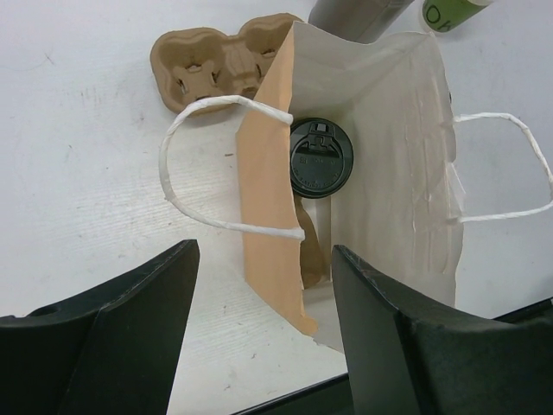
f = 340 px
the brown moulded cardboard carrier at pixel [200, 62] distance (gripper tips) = 39.0 centimeters
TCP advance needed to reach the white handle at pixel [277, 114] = 9.5 centimeters
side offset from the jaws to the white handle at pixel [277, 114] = right: 0.5 centimeters
